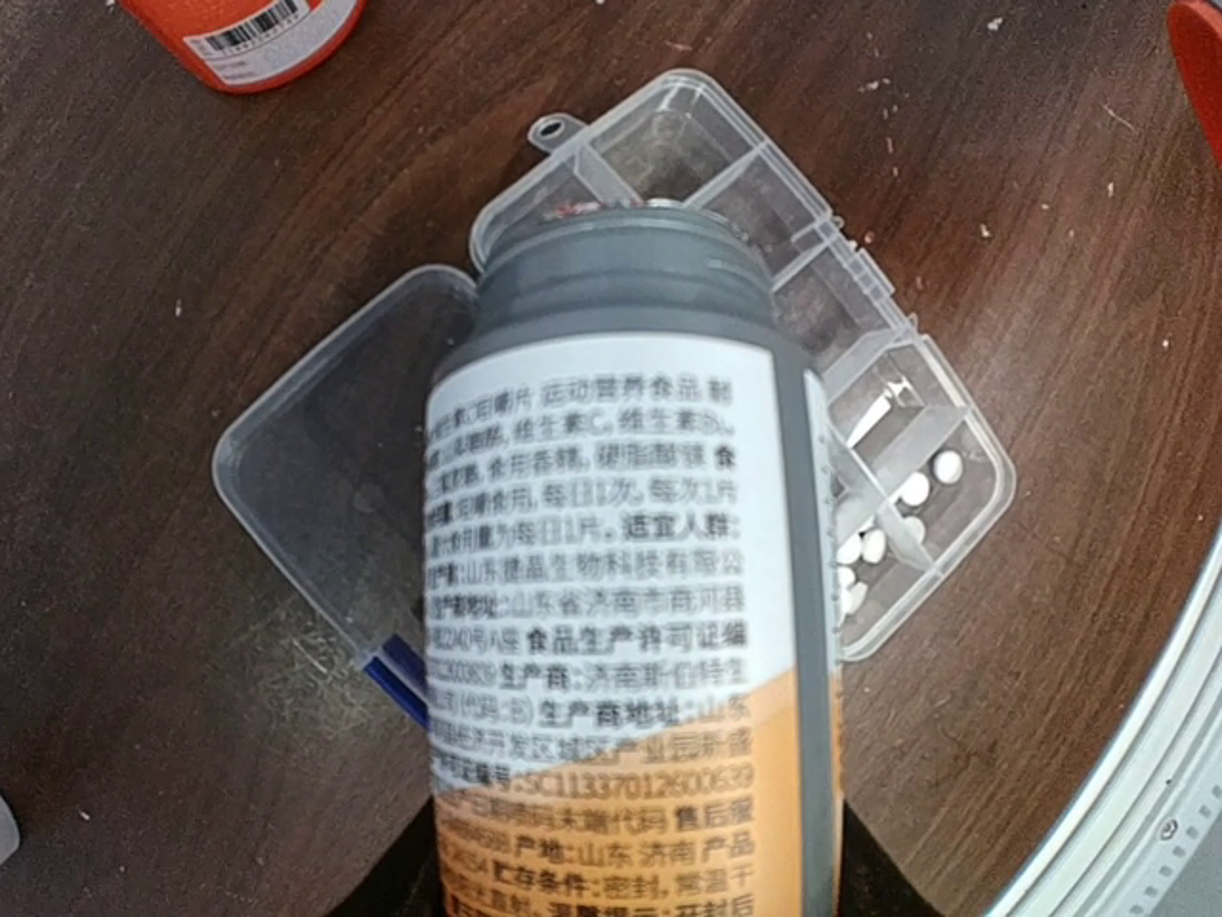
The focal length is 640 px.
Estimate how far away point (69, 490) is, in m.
0.126
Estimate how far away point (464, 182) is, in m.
0.133
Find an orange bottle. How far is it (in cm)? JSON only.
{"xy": [243, 46], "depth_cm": 10.1}
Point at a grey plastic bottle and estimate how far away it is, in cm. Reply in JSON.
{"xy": [634, 677], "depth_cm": 5.3}
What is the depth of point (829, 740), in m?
0.059
